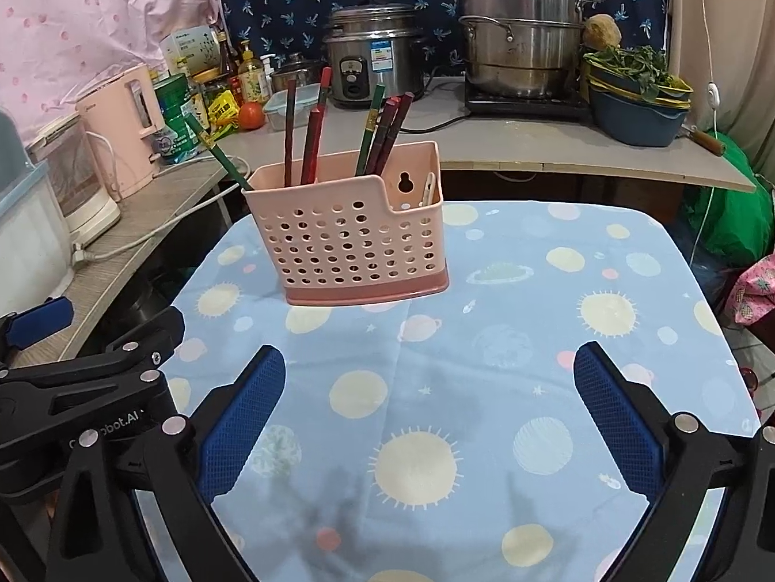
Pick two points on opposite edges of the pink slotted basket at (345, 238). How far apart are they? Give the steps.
True size ~ 16.0 cm
Opposite edges: (338, 152), (358, 304)
Size in the image = sqrt((358 - 338)**2 + (304 - 152)**2) = 153 px
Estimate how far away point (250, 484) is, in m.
0.22
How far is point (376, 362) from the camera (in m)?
0.31
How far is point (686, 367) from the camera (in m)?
0.27
